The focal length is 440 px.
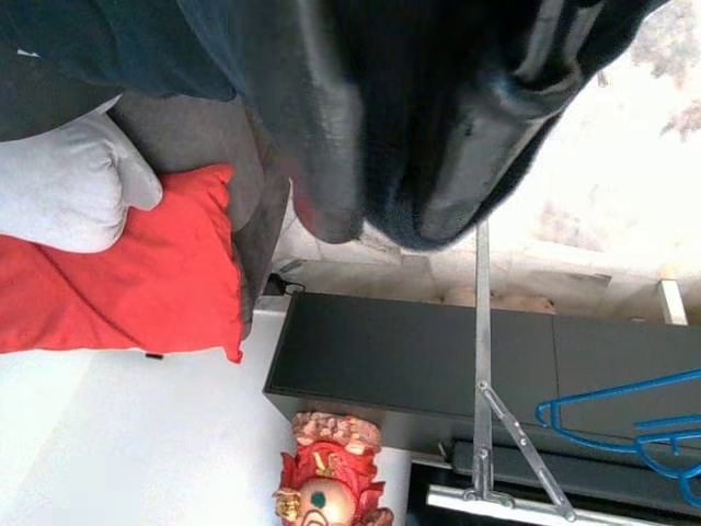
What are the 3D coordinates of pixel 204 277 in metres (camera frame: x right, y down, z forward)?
(-0.238, 0.011, 0.704)

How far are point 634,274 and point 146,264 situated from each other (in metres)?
1.269

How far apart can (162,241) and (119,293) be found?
0.128 m

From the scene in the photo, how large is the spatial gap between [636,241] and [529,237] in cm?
26.8

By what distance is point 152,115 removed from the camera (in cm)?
59.6

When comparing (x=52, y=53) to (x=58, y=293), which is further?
(x=58, y=293)

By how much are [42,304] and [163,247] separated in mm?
256

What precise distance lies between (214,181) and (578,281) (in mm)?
1111

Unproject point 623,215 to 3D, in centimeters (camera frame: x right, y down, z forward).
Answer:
(67.7, -13.9, 107.5)

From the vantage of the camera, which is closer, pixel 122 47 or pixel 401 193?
pixel 401 193

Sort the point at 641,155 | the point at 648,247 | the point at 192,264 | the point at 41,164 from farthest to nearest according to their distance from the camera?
the point at 648,247 → the point at 641,155 → the point at 192,264 → the point at 41,164

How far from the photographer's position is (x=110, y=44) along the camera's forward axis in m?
0.250

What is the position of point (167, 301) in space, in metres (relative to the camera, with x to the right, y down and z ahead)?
(-0.306, 0.051, 0.719)

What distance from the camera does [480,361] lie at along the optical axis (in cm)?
62.2

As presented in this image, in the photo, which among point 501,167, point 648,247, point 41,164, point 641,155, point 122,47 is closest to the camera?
point 501,167

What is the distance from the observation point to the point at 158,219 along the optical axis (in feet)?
2.166

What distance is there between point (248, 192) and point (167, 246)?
0.646ft

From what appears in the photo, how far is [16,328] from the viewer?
742 millimetres

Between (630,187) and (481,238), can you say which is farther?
(630,187)

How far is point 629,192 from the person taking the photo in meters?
1.017

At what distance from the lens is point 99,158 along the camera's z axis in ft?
1.734

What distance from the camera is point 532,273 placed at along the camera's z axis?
1318mm

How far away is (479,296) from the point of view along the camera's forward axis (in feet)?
2.139
